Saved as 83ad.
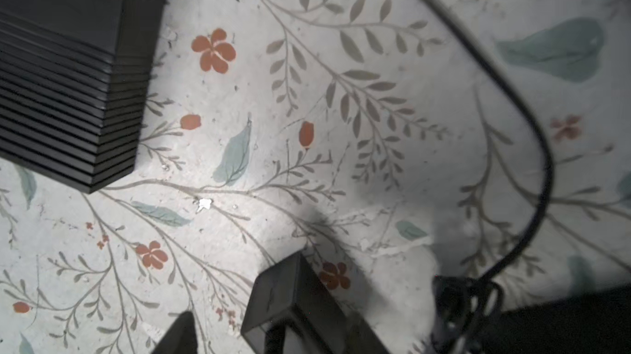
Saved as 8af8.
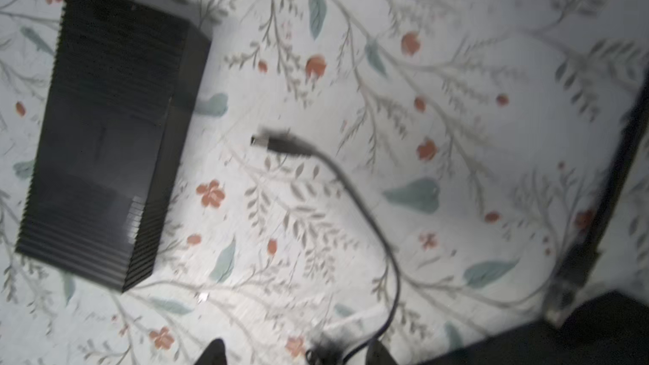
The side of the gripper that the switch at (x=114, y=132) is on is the left.
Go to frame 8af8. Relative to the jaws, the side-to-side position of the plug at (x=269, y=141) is 1.4 centimeters to the left.
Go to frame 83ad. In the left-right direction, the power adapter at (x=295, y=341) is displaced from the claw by 1.0 centimeters to the right.
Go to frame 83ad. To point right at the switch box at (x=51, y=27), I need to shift 7.2 centimeters to the left and 7.6 centimeters up.
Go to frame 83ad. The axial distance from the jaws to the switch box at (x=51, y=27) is 4.9 centimeters.
